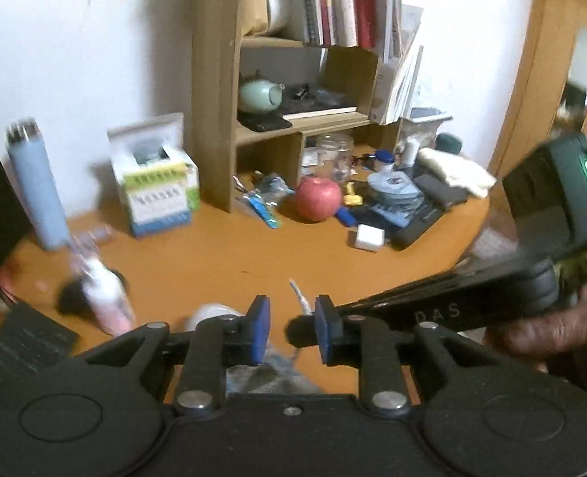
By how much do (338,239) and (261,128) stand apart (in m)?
0.232

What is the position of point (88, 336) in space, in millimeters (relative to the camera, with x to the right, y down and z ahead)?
(-265, 129, 352)

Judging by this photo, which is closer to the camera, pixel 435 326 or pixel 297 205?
pixel 435 326

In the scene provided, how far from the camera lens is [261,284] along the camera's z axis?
0.464 m

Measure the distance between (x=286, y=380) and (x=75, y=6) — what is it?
1.990ft

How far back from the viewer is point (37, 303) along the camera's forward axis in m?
0.369

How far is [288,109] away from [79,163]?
42.0 centimetres

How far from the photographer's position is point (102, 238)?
492 millimetres

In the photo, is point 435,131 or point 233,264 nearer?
point 233,264

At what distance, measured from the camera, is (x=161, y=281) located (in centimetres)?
44.6

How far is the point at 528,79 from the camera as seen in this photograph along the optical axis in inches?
64.86

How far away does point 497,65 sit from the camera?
4.599 feet

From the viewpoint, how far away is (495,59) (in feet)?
4.404

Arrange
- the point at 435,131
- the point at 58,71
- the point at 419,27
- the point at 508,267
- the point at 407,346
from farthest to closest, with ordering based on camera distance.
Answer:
the point at 435,131, the point at 419,27, the point at 58,71, the point at 508,267, the point at 407,346

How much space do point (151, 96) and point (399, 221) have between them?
20.14 inches

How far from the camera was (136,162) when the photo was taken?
0.519 m

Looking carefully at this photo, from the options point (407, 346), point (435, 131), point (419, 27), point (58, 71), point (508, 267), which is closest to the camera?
point (407, 346)

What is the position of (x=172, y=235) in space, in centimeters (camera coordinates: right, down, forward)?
(-20.3, -0.4, 52.4)

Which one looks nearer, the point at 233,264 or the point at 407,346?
the point at 407,346

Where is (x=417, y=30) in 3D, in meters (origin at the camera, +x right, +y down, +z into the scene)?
(0.266, -0.442, 0.561)

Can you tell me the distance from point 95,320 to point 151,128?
0.325m

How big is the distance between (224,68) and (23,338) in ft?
1.563

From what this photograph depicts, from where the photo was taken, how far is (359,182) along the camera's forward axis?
2.280 ft
